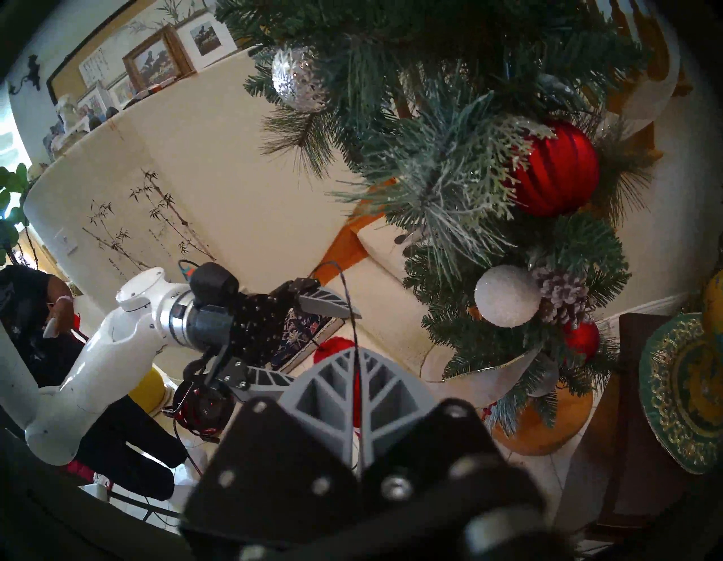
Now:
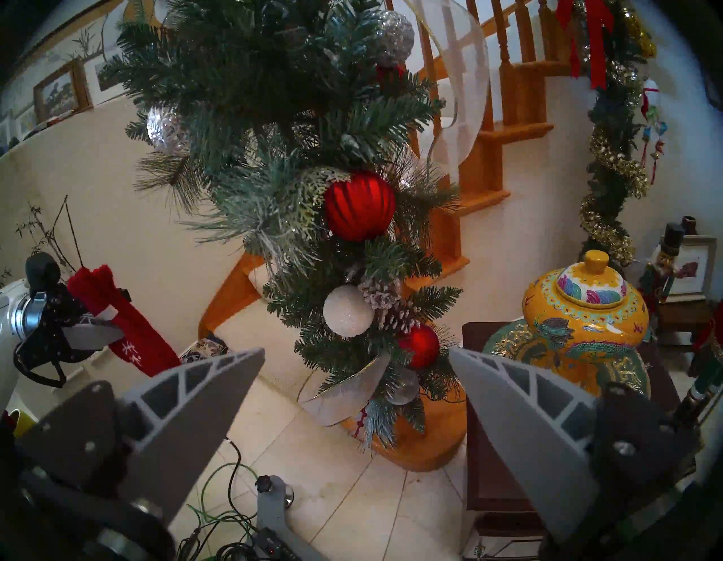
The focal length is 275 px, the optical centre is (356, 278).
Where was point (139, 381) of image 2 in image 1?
hidden
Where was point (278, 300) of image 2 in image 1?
[417, 275]
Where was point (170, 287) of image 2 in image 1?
[285, 244]
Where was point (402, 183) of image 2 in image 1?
[595, 141]
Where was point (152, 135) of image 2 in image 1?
[279, 87]
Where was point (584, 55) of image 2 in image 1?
out of view
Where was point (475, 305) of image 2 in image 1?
hidden
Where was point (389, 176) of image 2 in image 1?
[585, 129]
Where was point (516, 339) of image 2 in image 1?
[677, 339]
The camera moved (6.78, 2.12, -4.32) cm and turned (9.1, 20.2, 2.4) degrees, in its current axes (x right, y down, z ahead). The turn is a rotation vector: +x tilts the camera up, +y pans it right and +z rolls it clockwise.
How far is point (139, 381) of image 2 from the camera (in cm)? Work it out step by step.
Same point in image 1: hidden, so can't triangulate
Depth by eye ~ 135.8 cm
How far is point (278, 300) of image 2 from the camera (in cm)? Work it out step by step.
Same point in image 1: (417, 275)
Lens distortion: small
With the camera's turn undone = (417, 275) rotated by (-9.1, -20.2, -2.4) degrees = (320, 319)
Shift in x = 320 - 278 = 42 px
Pixels from centre = 320 - 356 = -36 px
Depth = (focal length * move right - pixels from centre * move ahead) / shift = (275 * 6.78 - (-36) * (-4.32)) / 42 = (1864.5 - 155.52) / 42 = 1708.98 / 42 = 40.7 cm
